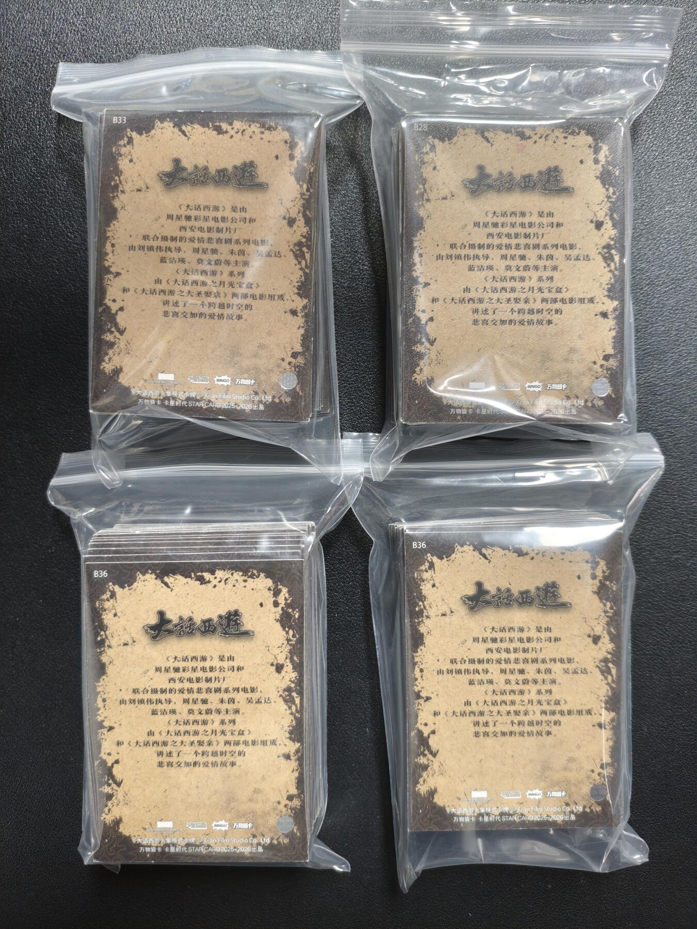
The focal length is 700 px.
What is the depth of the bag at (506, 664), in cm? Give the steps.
Edge pixels: (506, 439), (506, 863)
Actual size ≈ 12.8 cm
Apparent size = 863 - 439 = 424 px
Distance from the camera = focal length * actual size / apparent size = 700 * 12.8 / 424 = 21.1 cm
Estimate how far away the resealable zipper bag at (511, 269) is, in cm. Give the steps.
Edge pixels: (383, 0), (383, 478)
Actual size ≈ 14.3 cm
Apparent size = 478 - 0 = 478 px
Distance from the camera = focal length * actual size / apparent size = 700 * 14.3 / 478 = 20.9 cm
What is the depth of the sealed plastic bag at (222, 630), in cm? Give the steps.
Edge pixels: (203, 443), (203, 863)
Actual size ≈ 12.6 cm
Apparent size = 863 - 443 = 420 px
Distance from the camera = focal length * actual size / apparent size = 700 * 12.6 / 420 = 21.0 cm
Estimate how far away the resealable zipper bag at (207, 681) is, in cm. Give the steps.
Edge pixels: (204, 445), (204, 864)
Actual size ≈ 12.6 cm
Apparent size = 864 - 445 = 419 px
Distance from the camera = focal length * actual size / apparent size = 700 * 12.6 / 419 = 21.1 cm
